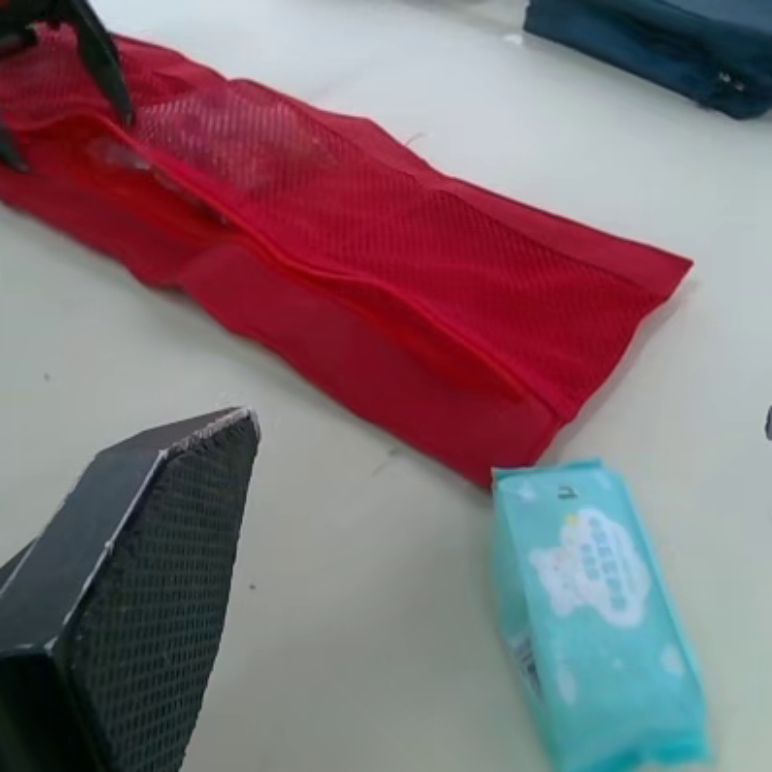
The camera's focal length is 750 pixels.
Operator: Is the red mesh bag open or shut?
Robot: The red mesh bag is open along its long side.
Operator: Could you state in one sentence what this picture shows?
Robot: The picture shows robotic gripper parts near a red mesh bag and a light blue packet on a pale surface.
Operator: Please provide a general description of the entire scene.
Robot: A pale, smooth surface holds a long red bag with a mesh panel and a light blue packet bearing a white cloud-like design. A dark gripper finger with a textured pad appears at the lower left, and further black gripper-like parts touch the bag at the upper left. A dark blue item is partly visible in the upper right corner.
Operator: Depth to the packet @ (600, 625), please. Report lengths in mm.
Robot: Roughly 204 mm.
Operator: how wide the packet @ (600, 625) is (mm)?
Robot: Roughly 48 mm.
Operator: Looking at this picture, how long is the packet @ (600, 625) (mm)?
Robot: Roughly 92 mm.
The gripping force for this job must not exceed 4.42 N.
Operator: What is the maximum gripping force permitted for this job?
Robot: 4.42 N
